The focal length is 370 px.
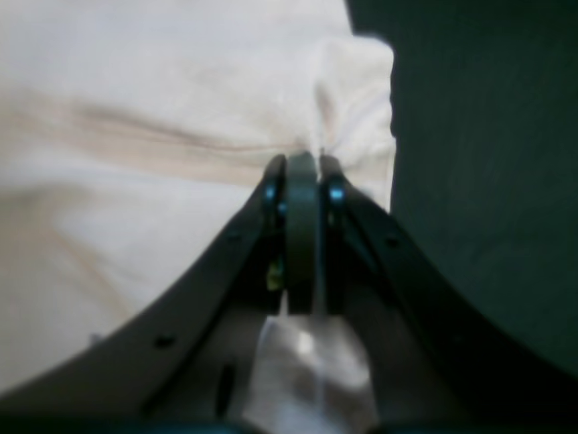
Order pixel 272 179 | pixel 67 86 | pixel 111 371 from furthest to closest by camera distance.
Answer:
pixel 67 86, pixel 272 179, pixel 111 371

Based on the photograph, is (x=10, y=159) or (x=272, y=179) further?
(x=10, y=159)

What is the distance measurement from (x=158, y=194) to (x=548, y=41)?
0.161 meters

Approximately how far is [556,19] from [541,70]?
0.019 metres

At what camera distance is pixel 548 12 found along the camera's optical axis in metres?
0.133

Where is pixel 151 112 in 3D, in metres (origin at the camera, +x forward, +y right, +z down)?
(0.131, -0.048, -0.037)

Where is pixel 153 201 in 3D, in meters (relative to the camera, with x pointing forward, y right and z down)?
(0.140, -0.050, -0.006)

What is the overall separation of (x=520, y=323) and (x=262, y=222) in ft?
0.442

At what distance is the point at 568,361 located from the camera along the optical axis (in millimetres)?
158

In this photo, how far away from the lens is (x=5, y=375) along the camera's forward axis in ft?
0.528

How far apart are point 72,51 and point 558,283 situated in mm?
217

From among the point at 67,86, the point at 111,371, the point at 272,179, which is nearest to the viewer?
the point at 111,371

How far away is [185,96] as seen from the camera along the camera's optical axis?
0.426ft

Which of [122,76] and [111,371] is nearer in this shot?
[111,371]

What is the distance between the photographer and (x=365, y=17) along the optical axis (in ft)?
0.442

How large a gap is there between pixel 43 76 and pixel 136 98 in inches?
1.61

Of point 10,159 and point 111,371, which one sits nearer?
point 111,371

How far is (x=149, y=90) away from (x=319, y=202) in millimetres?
77

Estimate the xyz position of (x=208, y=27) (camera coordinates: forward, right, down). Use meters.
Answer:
(0.132, -0.028, -0.067)

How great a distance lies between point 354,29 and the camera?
133 mm

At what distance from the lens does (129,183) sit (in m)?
0.138

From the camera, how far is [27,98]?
0.467 feet

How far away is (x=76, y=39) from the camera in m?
0.139
